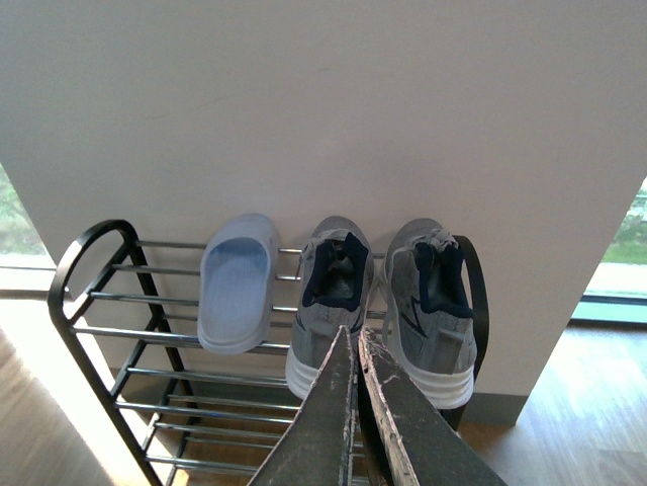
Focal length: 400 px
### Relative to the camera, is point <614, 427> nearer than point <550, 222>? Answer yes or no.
No.

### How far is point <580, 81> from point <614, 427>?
829 mm.

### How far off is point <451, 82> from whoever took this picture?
451 mm.

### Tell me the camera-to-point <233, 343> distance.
435 mm.

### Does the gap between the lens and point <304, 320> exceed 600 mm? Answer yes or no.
No.

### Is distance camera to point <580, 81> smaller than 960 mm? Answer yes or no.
Yes.

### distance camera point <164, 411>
596 mm.

